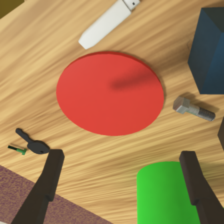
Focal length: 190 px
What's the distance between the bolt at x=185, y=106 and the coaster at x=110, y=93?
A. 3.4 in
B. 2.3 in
B
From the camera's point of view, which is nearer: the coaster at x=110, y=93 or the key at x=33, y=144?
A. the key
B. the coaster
B
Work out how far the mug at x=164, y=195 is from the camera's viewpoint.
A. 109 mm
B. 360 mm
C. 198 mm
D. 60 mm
C
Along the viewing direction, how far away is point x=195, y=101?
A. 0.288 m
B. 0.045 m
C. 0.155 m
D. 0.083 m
C
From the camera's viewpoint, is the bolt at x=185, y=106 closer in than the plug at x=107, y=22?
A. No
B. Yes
A
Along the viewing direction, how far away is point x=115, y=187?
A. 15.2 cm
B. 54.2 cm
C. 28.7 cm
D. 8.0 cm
C
